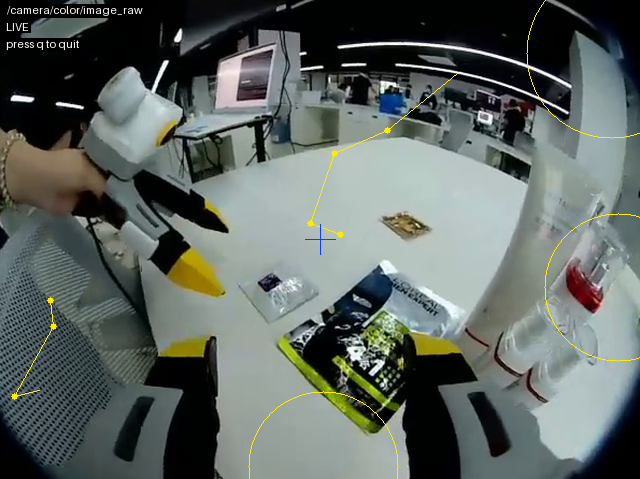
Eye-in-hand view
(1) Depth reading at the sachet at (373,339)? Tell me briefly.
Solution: The sachet at (373,339) sits about 18.6 cm away.
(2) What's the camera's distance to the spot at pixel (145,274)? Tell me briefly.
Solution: Its depth is about 24.4 cm.
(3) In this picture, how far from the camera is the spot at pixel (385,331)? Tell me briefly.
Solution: 19.2 cm from the camera.
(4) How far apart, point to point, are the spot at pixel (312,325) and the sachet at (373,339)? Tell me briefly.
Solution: Somewhere around 5.8 cm.
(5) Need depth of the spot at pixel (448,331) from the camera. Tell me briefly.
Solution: I'd say 18.7 cm.
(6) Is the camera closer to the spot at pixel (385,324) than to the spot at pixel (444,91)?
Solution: Yes
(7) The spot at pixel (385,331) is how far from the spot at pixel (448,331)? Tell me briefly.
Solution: Looks like 6.7 cm.
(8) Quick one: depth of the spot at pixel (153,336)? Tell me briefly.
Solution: Looks like 17.6 cm.
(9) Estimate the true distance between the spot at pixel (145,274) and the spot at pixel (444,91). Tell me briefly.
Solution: Around 562.6 cm.
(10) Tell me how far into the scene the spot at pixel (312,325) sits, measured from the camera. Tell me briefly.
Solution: About 20.0 cm from the camera.
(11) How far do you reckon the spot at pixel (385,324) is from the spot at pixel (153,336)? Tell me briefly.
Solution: Somewhere around 23.8 cm.
